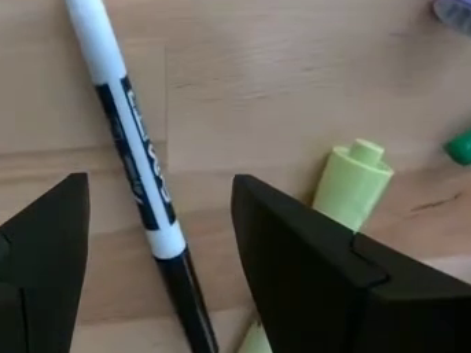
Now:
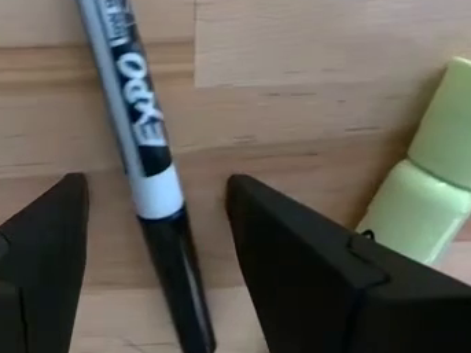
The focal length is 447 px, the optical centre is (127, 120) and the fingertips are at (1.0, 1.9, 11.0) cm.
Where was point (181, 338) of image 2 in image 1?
[192, 349]
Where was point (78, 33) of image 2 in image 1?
[100, 138]
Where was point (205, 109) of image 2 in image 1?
[178, 185]
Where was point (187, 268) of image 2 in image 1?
[193, 293]
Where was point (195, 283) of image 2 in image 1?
[200, 305]
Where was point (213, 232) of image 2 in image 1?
[211, 270]
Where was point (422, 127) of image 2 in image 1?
[318, 193]
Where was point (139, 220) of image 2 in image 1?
[156, 260]
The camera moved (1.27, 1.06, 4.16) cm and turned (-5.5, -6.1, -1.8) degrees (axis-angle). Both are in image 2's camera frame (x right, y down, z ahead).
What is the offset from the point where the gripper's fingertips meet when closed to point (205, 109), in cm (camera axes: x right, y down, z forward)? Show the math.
Same point in image 1: (178, 185)
Lens distortion: small
Without the rotation = (178, 185) rotated by (5.5, 6.1, 1.8) degrees = (225, 145)
Disparity in y = 145 - 109 = 36 px
Pixels from centre = 145 - 120 = 25 px
Depth = (focal length * move down - pixels from centre * move ahead) / disparity = (447 * 1.06 - 25 * 4.16) / 36 = (473.82 - 104) / 36 = 369.82 / 36 = 10.3 cm
Right of the camera = (x - centre x) * depth / focal length = (205 - 127) * 10.3 / 447 = 1.8 cm
Down from the camera = (y - centre y) * depth / focal length = (109 - 120) * 10.3 / 447 = -0.3 cm
Offset = (right, down, depth) - fingertips = (1.8, -0.3, 10.3) - (1.0, 1.9, 11.0) = (0.8, -2.2, -0.7) cm
Between the fingers? no
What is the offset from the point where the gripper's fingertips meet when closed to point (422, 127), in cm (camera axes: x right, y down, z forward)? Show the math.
Same point in image 1: (318, 193)
Lens distortion: small
Without the rotation = (318, 193) rotated by (5.5, 6.1, 1.8) degrees = (373, 159)
Disparity in x = 373 - 422 = -49 px
Pixels from centre = 373 - 127 = 246 px
Depth = (focal length * move right - pixels from centre * move ahead) / disparity = (447 * 1.27 - 246 * 4.16) / (-49) = (567.69 - 1023.36) / (-49) = -455.67 / (-49) = 9.3 cm
Right of the camera = (x - centre x) * depth / focal length = (422 - 127) * 9.3 / 447 = 6.1 cm
Down from the camera = (y - centre y) * depth / focal length = (127 - 120) * 9.3 / 447 = 0.1 cm
Offset = (right, down, depth) - fingertips = (6.1, 0.1, 9.3) - (1.0, 1.9, 11.0) = (5.1, -1.8, -1.7) cm
Between the fingers? no
